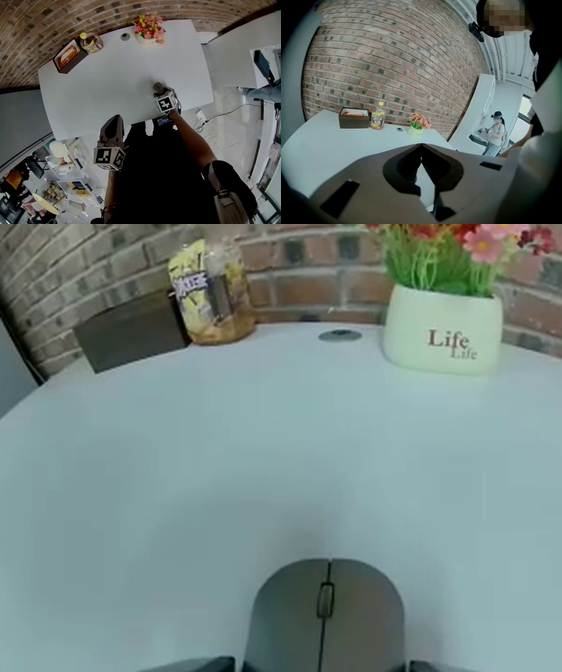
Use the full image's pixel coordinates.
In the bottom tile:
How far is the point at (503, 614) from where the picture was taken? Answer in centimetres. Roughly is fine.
Approximately 9 cm
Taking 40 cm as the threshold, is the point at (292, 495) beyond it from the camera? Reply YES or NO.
NO
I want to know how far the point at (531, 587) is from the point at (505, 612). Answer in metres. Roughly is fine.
Approximately 0.02 m
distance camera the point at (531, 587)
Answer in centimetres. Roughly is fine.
Approximately 9 cm
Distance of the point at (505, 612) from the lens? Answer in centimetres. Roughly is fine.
Approximately 9 cm
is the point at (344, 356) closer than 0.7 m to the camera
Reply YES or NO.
YES
